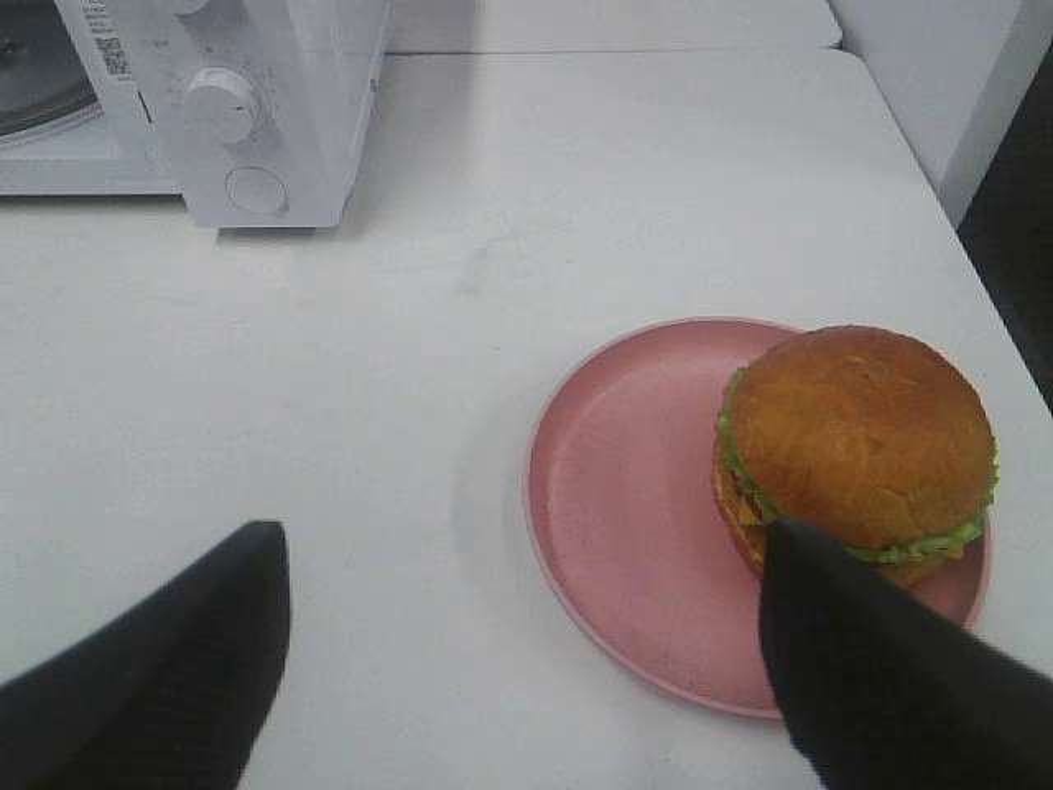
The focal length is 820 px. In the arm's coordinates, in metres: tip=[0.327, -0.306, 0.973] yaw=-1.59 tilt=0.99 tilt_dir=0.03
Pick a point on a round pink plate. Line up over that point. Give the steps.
Round pink plate: at (640, 511)
Going straight down, the gripper lands: below the picture
Offset right in the picture ≈ 0.043 m
Offset up in the picture ≈ 0.128 m
Picture right, in the arm's axes = (cos(yaw), sin(yaw)) = (cos(-1.59), sin(-1.59)) = (-0.019, -1.000)
Picture up, in the arm's axes = (-sin(yaw), cos(yaw)) = (1.000, -0.019)
Move = offset right · picture right + offset up · picture up = 0.043 · (-0.019, -1.000) + 0.128 · (1.000, -0.019) = (0.127, -0.045) m
Goal = tip + move = (0.327, -0.306) + (0.127, -0.045) = (0.454, -0.351) m
Length of the move = √(0.127² + (-0.045)²) = 0.135 m
Lined up already (within 0.02 m)? 0.135 ≥ 0.02, so no
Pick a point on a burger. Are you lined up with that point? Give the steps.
Burger: at (854, 435)
Going straight down, the gripper lands: below the picture
Offset right in the picture ≈ 0.114 m
Offset up in the picture ≈ 0.111 m
Picture right, in the arm's axes = (cos(yaw), sin(yaw)) = (cos(-1.59), sin(-1.59)) = (-0.019, -1.000)
Picture up, in the arm's axes = (-sin(yaw), cos(yaw)) = (1.000, -0.019)
Move = offset right · picture right + offset up · picture up = 0.114 · (-0.019, -1.000) + 0.111 · (1.000, -0.019) = (0.109, -0.116) m
Goal = tip + move = (0.327, -0.306) + (0.109, -0.116) = (0.436, -0.422) m
Length of the move = √(0.109² + (-0.116)²) = 0.159 m
Lined up (within 0.02 m)? 0.159 ≥ 0.02, so no
